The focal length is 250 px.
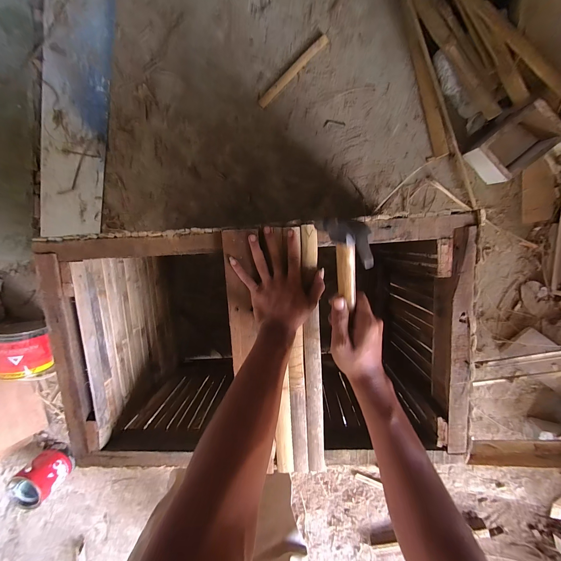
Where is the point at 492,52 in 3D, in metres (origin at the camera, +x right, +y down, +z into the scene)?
(0.540, -0.579, 0.637)

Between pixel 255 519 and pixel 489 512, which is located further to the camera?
pixel 489 512

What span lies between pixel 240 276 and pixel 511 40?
903 millimetres

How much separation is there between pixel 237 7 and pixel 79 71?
0.536 metres

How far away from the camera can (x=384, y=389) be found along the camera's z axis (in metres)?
0.330

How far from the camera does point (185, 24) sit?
772mm

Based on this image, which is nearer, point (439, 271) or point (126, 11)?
point (439, 271)

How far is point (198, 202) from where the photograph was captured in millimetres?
845

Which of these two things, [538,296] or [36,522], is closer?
[538,296]

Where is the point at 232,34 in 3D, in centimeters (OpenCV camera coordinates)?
(-14.7, -75.5, 76.9)

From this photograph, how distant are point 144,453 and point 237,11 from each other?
1.202 meters

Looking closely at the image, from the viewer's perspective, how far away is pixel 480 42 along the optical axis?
2.101 feet

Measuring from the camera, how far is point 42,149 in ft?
2.776

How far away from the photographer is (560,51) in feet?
2.162

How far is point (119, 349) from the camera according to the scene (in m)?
0.567

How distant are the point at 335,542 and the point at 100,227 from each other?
1592 millimetres

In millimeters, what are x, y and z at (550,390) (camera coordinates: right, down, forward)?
(888, 362, 823)

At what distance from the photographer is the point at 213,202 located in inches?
33.10

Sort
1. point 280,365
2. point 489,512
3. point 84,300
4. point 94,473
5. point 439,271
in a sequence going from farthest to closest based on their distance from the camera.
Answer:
1. point 94,473
2. point 489,512
3. point 84,300
4. point 439,271
5. point 280,365

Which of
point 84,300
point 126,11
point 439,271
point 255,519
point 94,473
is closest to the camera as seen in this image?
point 255,519

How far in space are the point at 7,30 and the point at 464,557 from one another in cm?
152.4

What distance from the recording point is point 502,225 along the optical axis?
2.591ft

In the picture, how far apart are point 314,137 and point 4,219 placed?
42.05 inches
